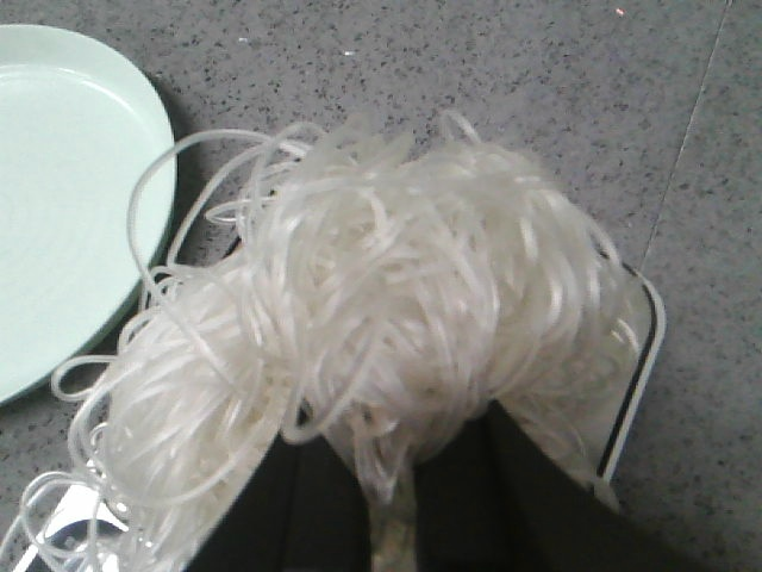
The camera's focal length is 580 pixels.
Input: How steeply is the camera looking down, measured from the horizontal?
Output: 67 degrees
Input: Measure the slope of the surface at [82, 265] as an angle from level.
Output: 3 degrees
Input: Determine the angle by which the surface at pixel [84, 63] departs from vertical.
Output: 36 degrees
